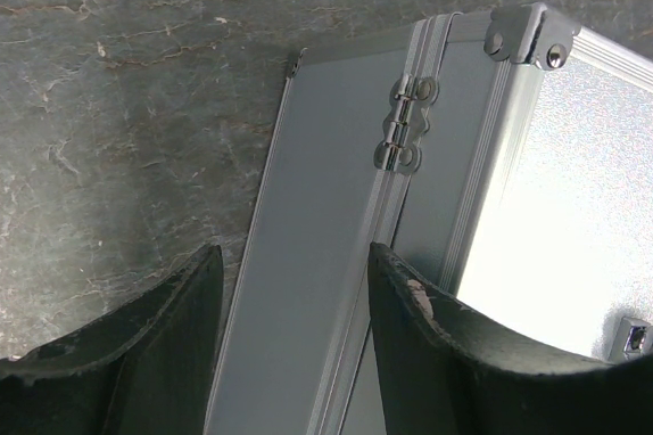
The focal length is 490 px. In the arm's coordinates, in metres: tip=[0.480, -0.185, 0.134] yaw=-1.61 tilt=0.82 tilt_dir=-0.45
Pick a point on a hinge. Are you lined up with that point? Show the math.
Hinge: pixel (414, 90)
Going straight down, the gripper lands at: (206, 196)
Offset right in the image ~ 0.040 m
Offset up in the image ~ 0.049 m
Image right, in the arm's axes = (cos(yaw), sin(yaw)) = (cos(-1.61), sin(-1.61)) = (-0.039, -0.999)
Image up, in the arm's axes = (-sin(yaw), cos(yaw)) = (0.999, -0.039)
Move = offset right * image right + offset up * image up = 0.040 * (-0.039, -0.999) + 0.049 * (0.999, -0.039) = (0.047, -0.042) m
Target = tip + move = (0.480, -0.185) + (0.047, -0.042) = (0.527, -0.227) m
Distance to move = sqrt(0.047**2 + (-0.042)**2) = 0.063 m
Lined up (within 0.02 m)? 0.063 >= 0.02, so no
